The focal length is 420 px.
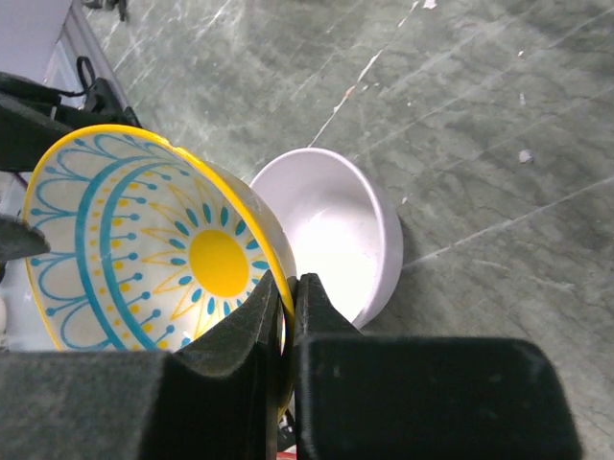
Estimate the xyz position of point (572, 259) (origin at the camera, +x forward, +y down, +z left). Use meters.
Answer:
(0.191, 0.014, -0.123)

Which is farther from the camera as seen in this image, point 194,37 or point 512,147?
point 194,37

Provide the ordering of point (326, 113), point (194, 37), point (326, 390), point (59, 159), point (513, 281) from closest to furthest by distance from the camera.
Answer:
point (326, 390) → point (59, 159) → point (513, 281) → point (326, 113) → point (194, 37)

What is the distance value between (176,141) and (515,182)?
32.1 cm

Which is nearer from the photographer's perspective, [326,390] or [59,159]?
[326,390]

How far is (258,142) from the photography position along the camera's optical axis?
1.100 ft

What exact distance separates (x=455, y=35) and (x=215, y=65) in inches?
8.97

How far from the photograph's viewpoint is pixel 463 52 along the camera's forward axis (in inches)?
9.08

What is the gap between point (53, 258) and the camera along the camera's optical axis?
171 mm

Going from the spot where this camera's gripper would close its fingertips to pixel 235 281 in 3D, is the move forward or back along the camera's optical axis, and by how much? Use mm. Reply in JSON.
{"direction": "forward", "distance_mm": 31}

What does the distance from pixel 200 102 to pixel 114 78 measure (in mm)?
197

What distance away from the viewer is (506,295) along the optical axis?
20.8cm

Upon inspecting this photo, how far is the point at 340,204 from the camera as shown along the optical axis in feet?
0.883

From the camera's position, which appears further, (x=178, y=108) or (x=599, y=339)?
(x=178, y=108)

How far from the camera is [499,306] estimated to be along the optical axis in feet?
0.689

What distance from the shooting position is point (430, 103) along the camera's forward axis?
24.2cm

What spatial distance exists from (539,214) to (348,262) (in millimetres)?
111

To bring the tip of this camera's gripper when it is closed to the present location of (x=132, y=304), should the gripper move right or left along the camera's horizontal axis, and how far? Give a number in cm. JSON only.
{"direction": "left", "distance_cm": 7.3}

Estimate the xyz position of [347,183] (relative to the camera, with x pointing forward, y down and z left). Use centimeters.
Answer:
(25.2, -2.8, -2.5)

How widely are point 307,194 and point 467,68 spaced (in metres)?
0.118

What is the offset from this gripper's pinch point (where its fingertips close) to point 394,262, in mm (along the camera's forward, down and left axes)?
(69, -1, -51)

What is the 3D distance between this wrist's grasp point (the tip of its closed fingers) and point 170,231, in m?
0.068

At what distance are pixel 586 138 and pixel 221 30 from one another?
0.315 metres

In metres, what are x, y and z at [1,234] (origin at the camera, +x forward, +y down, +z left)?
(0.137, 0.001, 0.101)

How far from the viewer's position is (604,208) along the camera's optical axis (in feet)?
0.604

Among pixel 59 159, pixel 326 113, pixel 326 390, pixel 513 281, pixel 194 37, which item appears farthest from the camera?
pixel 194 37

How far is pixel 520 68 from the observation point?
8.31 inches
